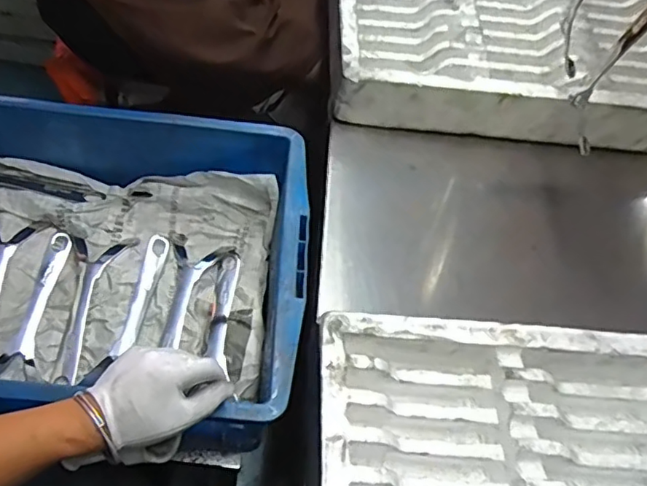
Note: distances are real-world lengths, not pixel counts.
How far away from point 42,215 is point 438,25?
607mm

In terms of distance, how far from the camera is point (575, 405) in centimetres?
62.0

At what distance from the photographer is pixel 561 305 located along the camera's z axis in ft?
2.396

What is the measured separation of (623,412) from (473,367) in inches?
6.17

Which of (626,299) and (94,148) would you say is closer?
(94,148)

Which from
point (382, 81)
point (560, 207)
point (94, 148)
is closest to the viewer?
point (94, 148)

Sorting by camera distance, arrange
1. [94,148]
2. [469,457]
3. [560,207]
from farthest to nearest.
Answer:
[560,207], [94,148], [469,457]

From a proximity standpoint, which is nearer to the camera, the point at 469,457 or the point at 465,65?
the point at 469,457

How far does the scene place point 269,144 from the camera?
2.252ft

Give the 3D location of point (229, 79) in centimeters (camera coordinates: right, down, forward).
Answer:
(-15.2, -26.2, 89.0)

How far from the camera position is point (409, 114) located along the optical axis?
2.599 feet

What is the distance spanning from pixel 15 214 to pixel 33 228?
28 millimetres

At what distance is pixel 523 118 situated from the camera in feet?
2.665

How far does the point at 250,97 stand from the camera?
94.4cm

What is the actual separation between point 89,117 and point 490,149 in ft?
1.844

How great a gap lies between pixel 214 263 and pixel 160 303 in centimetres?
8.4

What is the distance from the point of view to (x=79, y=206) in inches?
26.72

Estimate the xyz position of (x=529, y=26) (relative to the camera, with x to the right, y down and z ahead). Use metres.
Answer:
(0.303, -0.324, 0.903)

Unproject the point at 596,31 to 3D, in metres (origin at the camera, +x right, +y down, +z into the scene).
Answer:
(0.394, -0.311, 0.900)

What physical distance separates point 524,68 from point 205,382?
0.653 meters

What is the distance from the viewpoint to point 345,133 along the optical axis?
0.813 m

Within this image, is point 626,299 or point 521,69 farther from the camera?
point 521,69

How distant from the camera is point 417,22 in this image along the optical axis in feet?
2.825
